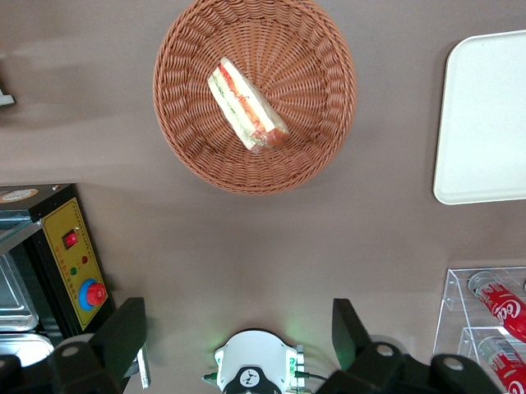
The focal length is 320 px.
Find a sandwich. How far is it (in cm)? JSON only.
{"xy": [246, 107], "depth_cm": 42.1}
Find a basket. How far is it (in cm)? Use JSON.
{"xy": [316, 139], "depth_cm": 50.5}
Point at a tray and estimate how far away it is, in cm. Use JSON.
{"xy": [485, 122], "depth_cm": 50.5}
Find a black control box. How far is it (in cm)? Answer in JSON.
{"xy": [71, 254], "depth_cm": 56.0}
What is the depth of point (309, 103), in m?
0.496
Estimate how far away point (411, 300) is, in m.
0.656
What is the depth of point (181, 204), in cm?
59.3
